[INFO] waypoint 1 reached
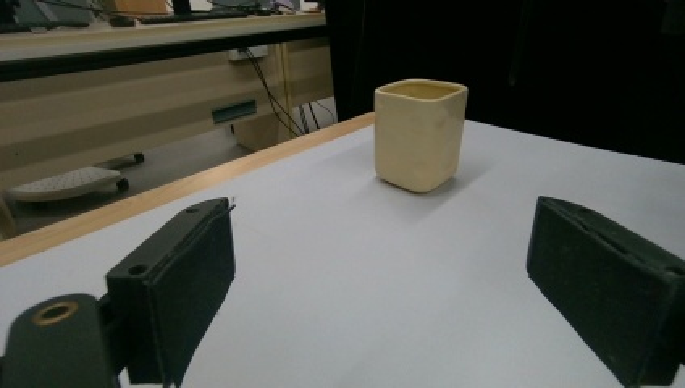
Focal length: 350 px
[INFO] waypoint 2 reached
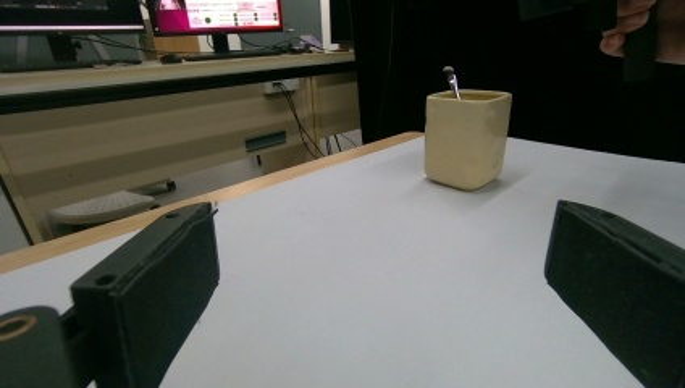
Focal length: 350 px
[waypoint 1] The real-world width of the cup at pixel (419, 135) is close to 9.9cm.
